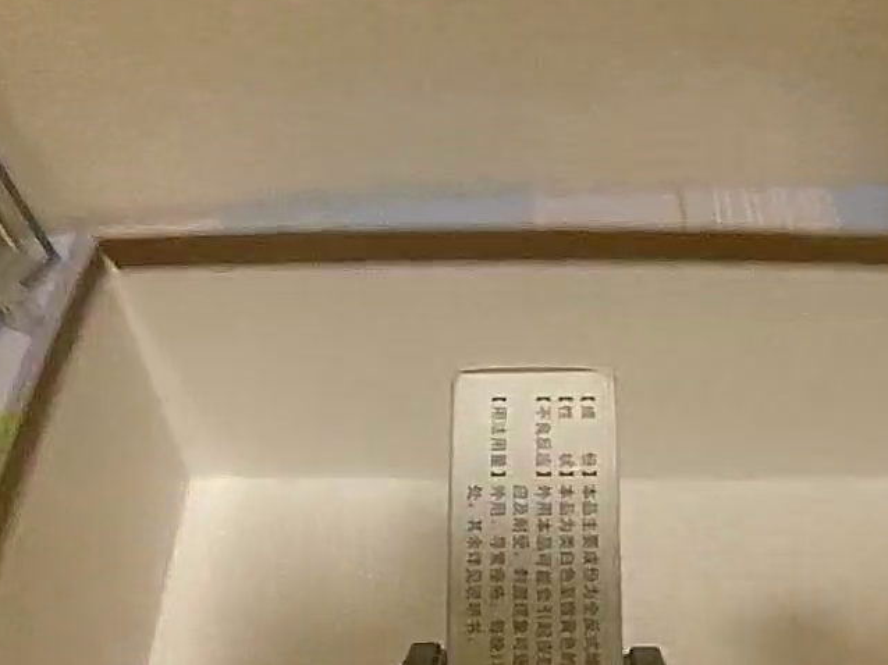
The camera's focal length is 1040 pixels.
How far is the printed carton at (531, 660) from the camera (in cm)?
13.8
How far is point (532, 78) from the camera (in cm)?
44.1
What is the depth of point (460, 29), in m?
0.42
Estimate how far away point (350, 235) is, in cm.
29.0
